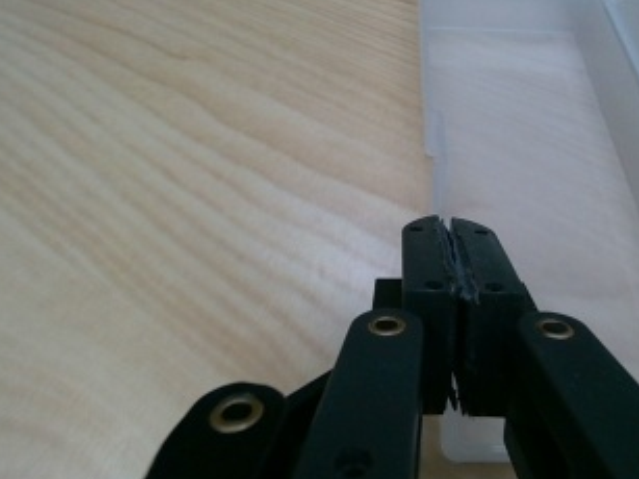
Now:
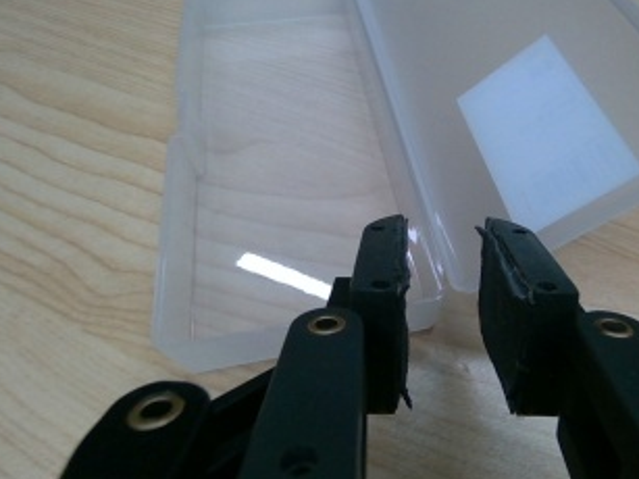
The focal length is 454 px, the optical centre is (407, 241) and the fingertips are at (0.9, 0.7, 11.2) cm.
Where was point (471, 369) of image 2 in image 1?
out of view
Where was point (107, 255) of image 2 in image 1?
[316, 334]
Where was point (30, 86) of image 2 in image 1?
[219, 103]
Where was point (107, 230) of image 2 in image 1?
[314, 301]
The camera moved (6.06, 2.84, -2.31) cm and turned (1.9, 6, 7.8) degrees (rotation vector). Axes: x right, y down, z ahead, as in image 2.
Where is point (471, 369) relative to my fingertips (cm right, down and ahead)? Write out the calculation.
Match in image 1: out of view, so can't triangulate
Depth by eye ≈ 12.4 cm
Right of the camera = (x − centre x) × depth / focal length = (471 − 407) × 12.4 / 454 = 1.7 cm
Down from the camera = (y − centre y) × depth / focal length = (369 − 241) × 12.4 / 454 = 3.5 cm
From the fingertips = (right, down, depth) − fingertips = (1.7, 3.5, 12.4) − (0.9, 0.7, 11.2) = (0.8, 2.8, 1.2) cm
Between the fingers? no
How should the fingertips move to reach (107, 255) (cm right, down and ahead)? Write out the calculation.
Match in image 1: (316, 334)
Lens distortion: small
With the camera's turn undone = (316, 334) rotated by (-1.9, -6, -7.8) degrees = (280, 368)
Disparity in x = 280 − 107 = 173 px
Pixels from centre = 280 − 407 = -127 px
Depth = (focal length × move right − pixels from centre × move ahead) / disparity = (454 × 6.06 − (-127) × (-2.31)) / 173 = (2751.24 − 293.37) / 173 = 2457.87 / 173 = 14.2 cm
Right of the camera = (x − centre x) × depth / focal length = (107 − 407) × 14.2 / 454 = -9.4 cm
Down from the camera = (y − centre y) × depth / focal length = (255 − 241) × 14.2 / 454 = 0.4 cm
From the fingertips = (right, down, depth) − fingertips = (-9.4, 0.4, 14.2) − (0.9, 0.7, 11.2) = (-10.3, -0.3, 3.0) cm
Between the fingers? no
